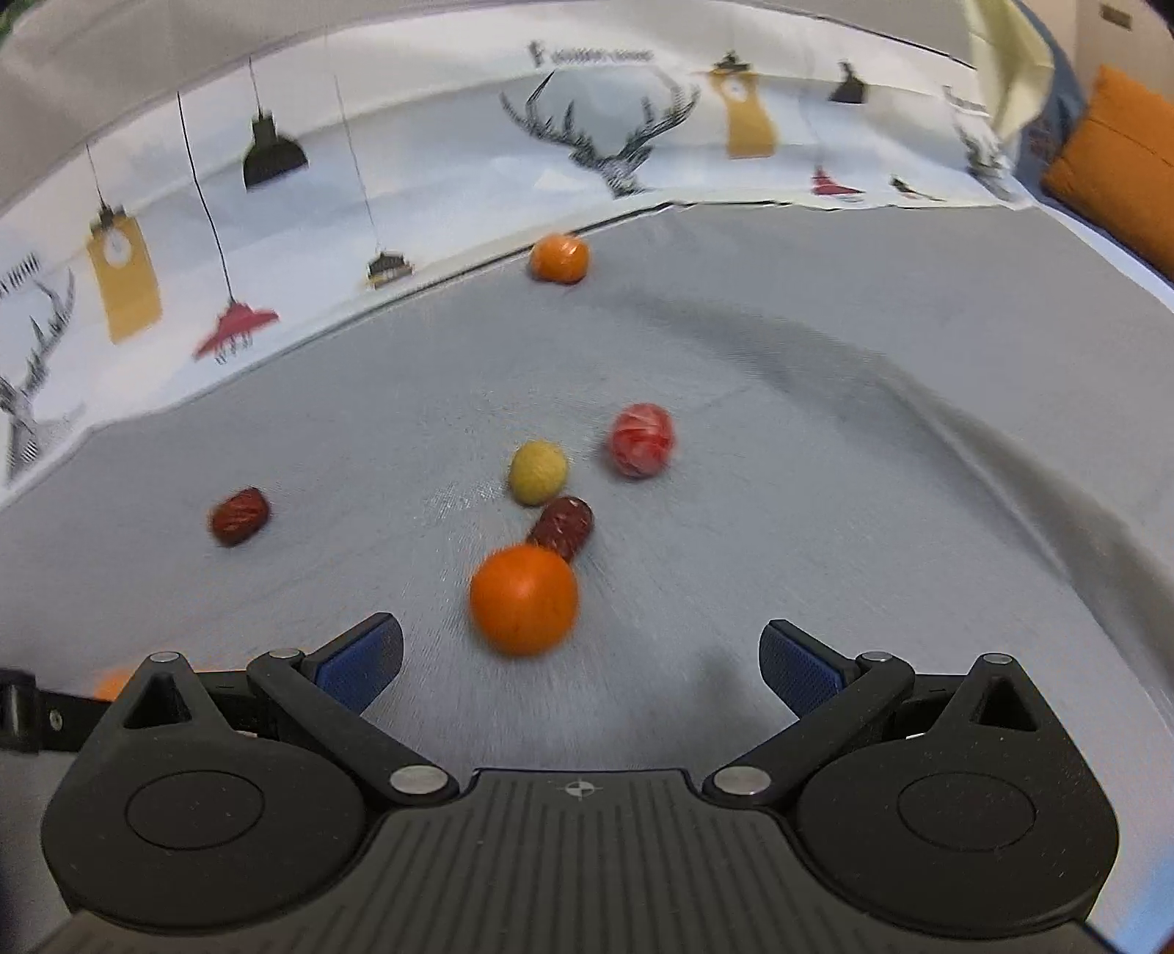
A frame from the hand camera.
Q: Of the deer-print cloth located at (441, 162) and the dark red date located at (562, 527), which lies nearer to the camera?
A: The dark red date
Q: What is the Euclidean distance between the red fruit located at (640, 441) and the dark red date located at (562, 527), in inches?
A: Approx. 2.0 inches
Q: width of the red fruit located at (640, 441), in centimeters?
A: Approx. 2.8 centimeters
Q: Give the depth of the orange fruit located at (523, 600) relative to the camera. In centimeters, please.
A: Approx. 17.0 centimeters
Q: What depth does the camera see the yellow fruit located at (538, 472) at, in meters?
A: Approx. 0.226 meters
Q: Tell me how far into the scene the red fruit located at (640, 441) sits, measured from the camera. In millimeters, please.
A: Approx. 225 millimeters
